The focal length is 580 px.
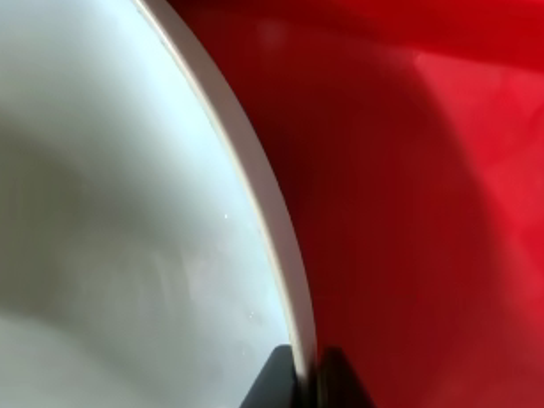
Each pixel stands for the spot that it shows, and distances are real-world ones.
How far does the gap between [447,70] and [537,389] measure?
0.07m

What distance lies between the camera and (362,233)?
122mm

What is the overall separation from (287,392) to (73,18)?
0.246 ft

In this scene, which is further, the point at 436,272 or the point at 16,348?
the point at 16,348

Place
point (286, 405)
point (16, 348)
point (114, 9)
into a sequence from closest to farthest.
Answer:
1. point (286, 405)
2. point (114, 9)
3. point (16, 348)

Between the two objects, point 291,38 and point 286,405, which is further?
point 291,38

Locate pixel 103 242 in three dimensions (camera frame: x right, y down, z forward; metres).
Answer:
(-0.035, 0.008, 0.123)

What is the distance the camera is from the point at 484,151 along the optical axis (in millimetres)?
108

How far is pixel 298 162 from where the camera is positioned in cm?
12.5

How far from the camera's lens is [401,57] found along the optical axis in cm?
11.1

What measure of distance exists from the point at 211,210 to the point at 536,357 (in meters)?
0.07

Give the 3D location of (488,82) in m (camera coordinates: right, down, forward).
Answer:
(0.041, -0.023, 0.105)

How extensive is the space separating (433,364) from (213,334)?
0.05 meters

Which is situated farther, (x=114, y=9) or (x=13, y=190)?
(x=13, y=190)

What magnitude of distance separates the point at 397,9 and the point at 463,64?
1.7 cm

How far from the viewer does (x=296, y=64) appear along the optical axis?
12.0 centimetres

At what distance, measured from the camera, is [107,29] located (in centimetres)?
10.0

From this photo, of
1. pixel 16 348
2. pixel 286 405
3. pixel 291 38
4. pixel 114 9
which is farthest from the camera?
pixel 16 348

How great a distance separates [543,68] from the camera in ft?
0.33

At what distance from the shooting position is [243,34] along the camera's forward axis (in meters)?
0.12

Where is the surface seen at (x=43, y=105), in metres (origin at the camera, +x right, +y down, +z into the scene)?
(-0.047, -0.020, 0.120)

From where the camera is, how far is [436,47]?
0.11 m

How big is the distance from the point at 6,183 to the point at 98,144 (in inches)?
1.26
